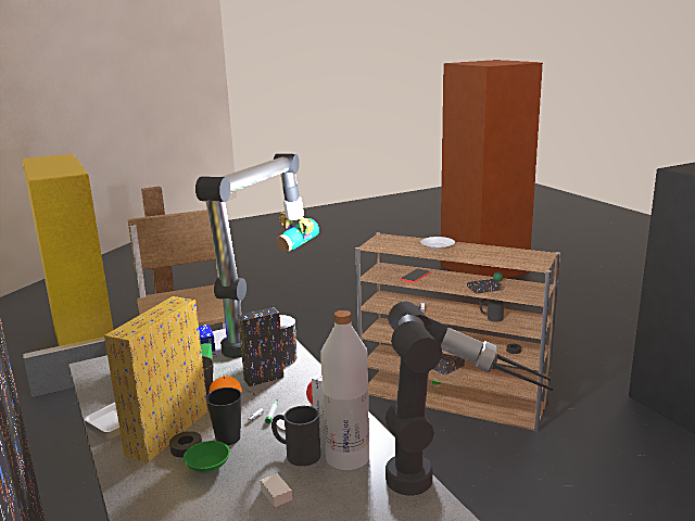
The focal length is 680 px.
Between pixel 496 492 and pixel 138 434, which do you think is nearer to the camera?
pixel 138 434

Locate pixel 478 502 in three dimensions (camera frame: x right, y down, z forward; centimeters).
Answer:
(48.4, 89.4, 250.9)

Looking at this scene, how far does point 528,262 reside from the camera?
2.779m

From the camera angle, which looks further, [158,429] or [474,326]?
[474,326]

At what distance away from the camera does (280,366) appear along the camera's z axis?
1.642 metres

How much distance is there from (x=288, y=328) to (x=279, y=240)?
1.709 ft

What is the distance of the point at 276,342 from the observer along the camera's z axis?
1.617m

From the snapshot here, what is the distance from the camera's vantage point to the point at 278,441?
1.407 metres

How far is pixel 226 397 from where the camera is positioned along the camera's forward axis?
1.425m

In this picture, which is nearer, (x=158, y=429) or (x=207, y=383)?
(x=158, y=429)

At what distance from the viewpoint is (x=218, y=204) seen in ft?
5.266

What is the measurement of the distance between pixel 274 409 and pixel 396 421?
38.5cm

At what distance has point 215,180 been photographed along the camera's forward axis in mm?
1582

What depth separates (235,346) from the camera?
1.749 metres

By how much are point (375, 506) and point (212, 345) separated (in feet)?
2.437

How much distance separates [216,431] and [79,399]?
16.14 inches

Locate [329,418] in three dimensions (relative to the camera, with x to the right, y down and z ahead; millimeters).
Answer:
(-34, 300, 1286)
